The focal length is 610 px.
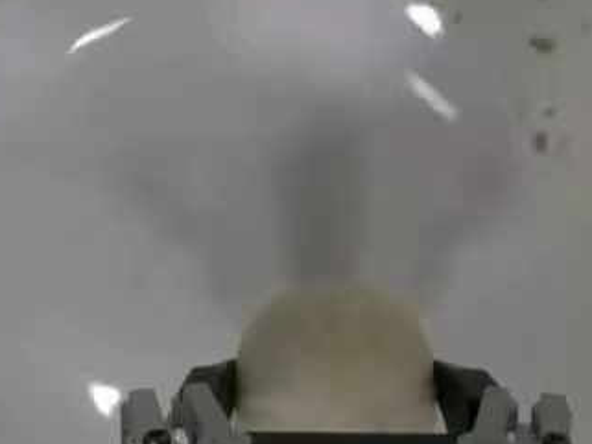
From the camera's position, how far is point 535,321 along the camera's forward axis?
318 millimetres

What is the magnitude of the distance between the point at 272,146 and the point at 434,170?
0.279 feet

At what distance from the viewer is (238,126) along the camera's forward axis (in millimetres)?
301

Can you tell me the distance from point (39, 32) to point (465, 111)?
20.9 centimetres

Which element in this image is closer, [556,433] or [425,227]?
[556,433]

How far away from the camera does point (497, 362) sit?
0.31 m

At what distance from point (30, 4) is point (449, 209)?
22.3cm

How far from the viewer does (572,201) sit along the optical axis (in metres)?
0.33

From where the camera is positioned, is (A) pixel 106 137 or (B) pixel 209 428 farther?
(A) pixel 106 137

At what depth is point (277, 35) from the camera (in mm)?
300

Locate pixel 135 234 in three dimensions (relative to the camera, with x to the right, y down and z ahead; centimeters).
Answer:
(-7.7, 0.6, 29.3)

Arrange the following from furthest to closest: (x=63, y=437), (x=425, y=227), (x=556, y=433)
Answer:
(x=425, y=227)
(x=63, y=437)
(x=556, y=433)

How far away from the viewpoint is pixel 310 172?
1.006 feet

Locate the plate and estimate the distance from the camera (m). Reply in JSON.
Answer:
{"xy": [82, 223], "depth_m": 0.289}

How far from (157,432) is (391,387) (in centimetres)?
9.0

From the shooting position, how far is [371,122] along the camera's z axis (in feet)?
1.01

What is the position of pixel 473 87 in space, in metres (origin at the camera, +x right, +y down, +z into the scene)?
(0.091, -0.069, 0.311)

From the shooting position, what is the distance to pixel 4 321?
0.28 m
